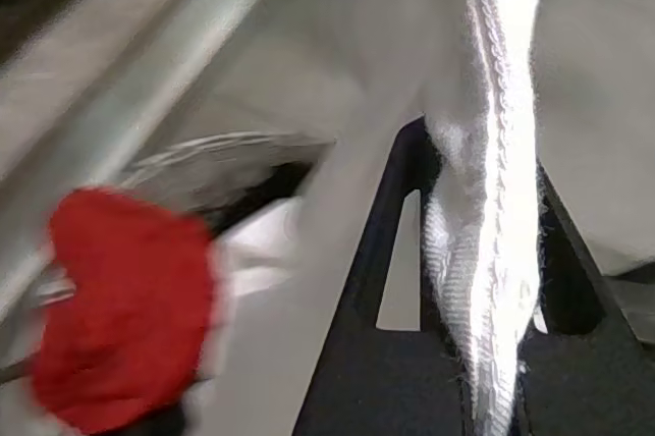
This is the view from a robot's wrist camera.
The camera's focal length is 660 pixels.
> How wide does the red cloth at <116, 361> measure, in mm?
about 134mm
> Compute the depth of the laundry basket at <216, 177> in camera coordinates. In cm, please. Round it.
about 69cm
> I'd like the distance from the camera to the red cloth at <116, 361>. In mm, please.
about 551mm
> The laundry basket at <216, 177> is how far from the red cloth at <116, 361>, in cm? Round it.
about 21cm
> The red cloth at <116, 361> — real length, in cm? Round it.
about 19cm
